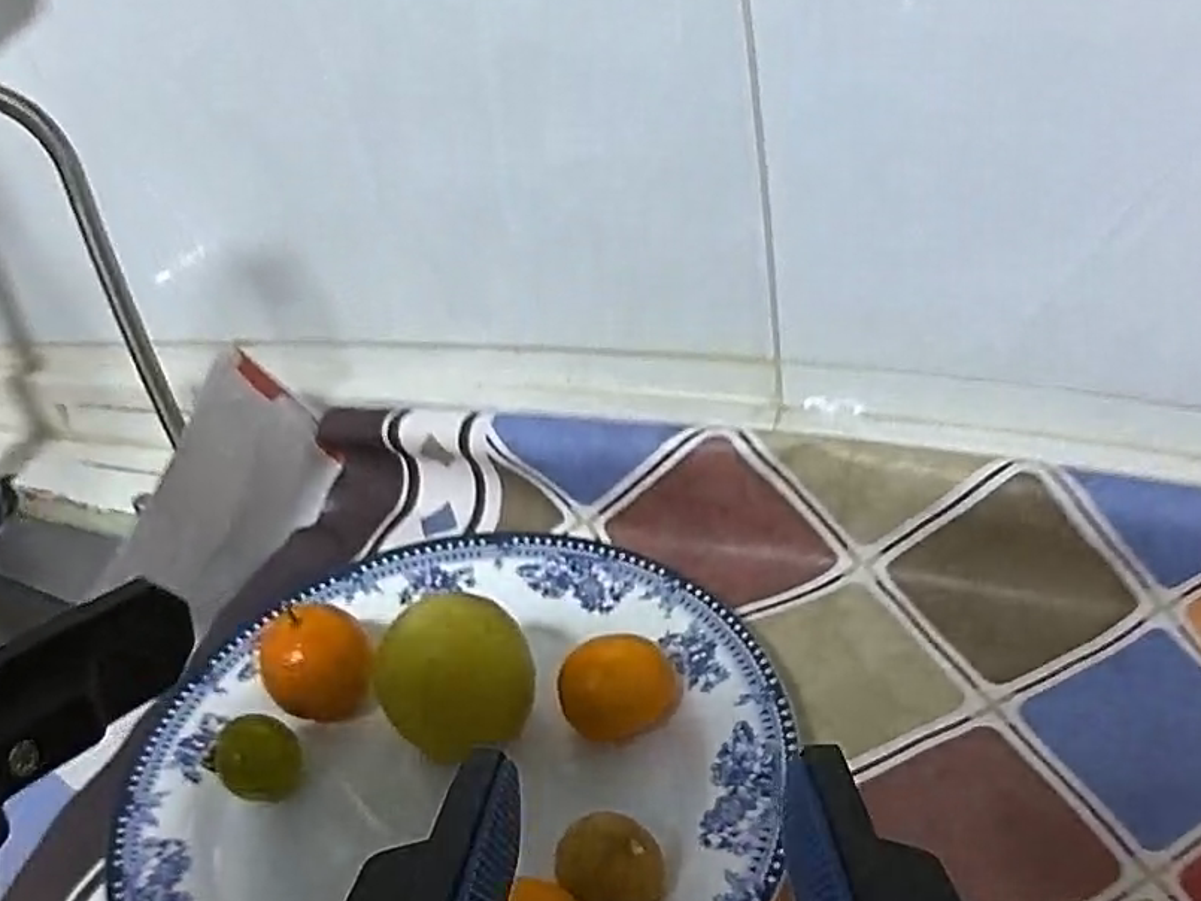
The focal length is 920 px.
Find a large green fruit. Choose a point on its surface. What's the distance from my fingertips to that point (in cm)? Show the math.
Where the fingertips would meet: pixel (659, 775), depth: about 12.9 cm
Large green fruit: pixel (455, 672), depth: about 26.0 cm
Ahead = object depth - fingertip depth = 26.0 - 12.9 = 13.1 cm
Right of the fingertips: about -5.8 cm
Down from the fingertips: about 0.7 cm
Straight-line distance = sqrt(ahead^2 + right^2 + down^2) = sqrt(13.1^2 + (-5.8)^2 + 0.7^2) = 14.3 cm
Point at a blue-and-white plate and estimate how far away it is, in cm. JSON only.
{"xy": [158, 877], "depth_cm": 24.0}
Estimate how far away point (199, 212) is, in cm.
38.7
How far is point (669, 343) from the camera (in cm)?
34.5
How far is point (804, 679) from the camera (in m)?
0.291
